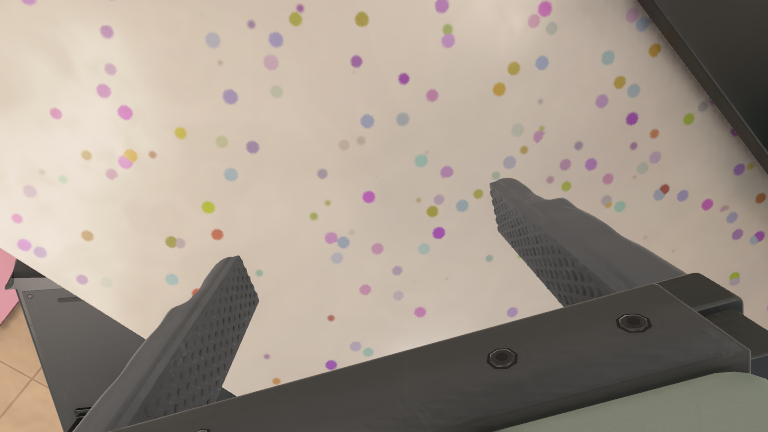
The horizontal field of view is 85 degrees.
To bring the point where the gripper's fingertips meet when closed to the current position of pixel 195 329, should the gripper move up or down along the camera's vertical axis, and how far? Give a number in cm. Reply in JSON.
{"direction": "down", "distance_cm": 2.4}

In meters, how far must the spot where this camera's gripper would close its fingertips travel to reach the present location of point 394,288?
0.125

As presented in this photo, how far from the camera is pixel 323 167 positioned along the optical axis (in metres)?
0.272

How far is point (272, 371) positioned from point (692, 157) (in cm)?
33.5

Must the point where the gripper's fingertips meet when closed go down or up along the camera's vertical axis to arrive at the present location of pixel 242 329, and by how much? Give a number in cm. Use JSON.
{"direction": "down", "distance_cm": 3.2}

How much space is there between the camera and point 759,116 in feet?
0.886

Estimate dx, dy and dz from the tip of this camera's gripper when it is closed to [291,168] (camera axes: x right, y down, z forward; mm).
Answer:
(-53, -42, 85)

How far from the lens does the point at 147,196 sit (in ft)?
0.879

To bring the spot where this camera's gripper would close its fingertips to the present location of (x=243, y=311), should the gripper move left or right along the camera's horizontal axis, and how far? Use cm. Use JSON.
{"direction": "left", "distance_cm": 5.1}

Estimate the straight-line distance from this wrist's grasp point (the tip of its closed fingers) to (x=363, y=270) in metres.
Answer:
0.114

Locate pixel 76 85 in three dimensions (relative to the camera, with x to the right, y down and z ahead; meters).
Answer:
(-0.178, -0.076, 0.245)

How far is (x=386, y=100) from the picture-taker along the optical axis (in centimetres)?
26.3

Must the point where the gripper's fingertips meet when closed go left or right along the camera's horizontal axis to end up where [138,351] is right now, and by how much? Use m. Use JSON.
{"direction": "left", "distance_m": 0.067}

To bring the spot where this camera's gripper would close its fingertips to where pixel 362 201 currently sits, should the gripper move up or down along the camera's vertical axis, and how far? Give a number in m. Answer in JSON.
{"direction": "up", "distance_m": 0.022}

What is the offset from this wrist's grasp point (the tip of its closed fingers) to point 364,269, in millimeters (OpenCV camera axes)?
(-8, 25, 111)

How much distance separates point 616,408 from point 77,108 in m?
0.300

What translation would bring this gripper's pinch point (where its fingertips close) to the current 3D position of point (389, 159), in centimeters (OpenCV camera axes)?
(0.9, -4.9, 8.9)

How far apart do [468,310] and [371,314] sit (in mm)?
72

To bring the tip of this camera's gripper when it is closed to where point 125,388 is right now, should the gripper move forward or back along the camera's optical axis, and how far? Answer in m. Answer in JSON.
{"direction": "back", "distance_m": 0.078}

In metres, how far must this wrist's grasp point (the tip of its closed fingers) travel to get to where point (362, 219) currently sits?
0.100
